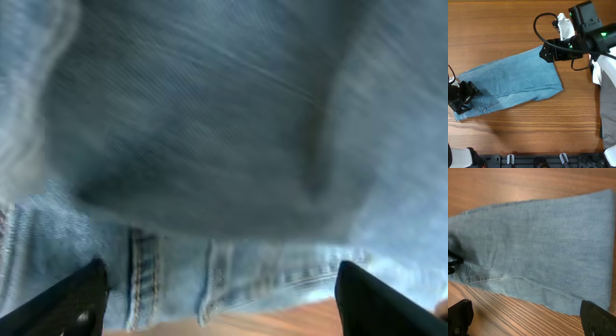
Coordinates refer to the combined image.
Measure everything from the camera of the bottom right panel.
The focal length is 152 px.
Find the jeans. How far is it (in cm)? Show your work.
Pixel: (532, 248)
Edge pixels: (524, 200), (537, 303)
Size in pixels = sqrt((537 - 524)**2 + (303 - 200)**2) = 104 px
Real size ~ 23.6 cm
Distance = focal length * real size / size in pixels = 152 * 23.6 / 104 = 34.5 cm
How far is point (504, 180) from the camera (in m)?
0.39
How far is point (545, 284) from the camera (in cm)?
32.8
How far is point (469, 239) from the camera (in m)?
0.41
